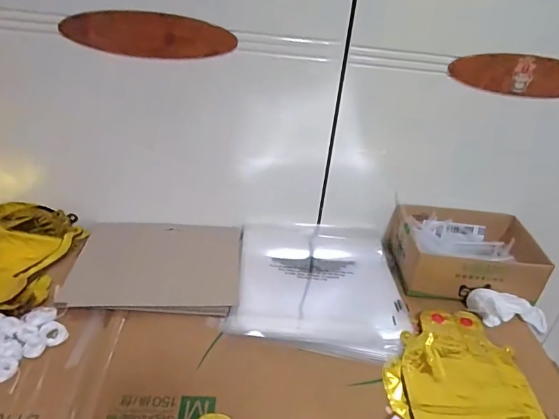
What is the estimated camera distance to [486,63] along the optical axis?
0.550 metres

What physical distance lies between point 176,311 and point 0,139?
0.329 meters

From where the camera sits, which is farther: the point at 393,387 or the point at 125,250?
the point at 125,250

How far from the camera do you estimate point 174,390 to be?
17.45 inches

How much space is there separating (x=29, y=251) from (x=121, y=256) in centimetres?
13.6

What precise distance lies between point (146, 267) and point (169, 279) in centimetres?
3.8

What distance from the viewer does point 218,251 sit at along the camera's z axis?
664 mm

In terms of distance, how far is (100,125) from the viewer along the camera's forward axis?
2.167ft

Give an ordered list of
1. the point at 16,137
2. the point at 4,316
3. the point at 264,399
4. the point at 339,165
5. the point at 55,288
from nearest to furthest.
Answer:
the point at 264,399 < the point at 4,316 < the point at 55,288 < the point at 16,137 < the point at 339,165

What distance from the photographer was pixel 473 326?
0.541 meters

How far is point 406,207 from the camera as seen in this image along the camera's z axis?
2.136 ft

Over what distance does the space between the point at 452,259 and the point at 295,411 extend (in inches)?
10.60

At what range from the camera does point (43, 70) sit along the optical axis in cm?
59.1

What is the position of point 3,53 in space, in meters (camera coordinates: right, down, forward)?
(-0.334, -0.189, 0.554)

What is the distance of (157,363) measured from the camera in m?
0.464

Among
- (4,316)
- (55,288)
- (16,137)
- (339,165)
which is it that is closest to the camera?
(4,316)

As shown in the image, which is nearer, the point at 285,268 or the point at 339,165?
the point at 285,268

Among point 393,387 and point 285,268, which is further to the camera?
point 285,268

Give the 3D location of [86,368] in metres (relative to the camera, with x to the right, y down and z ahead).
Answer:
(-0.193, 0.159, 0.455)

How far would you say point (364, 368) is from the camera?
0.478 metres

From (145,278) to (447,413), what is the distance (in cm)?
40.1

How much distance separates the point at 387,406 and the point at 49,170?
1.779 feet

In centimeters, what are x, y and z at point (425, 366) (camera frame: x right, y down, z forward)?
(15.9, 17.1, 48.0)
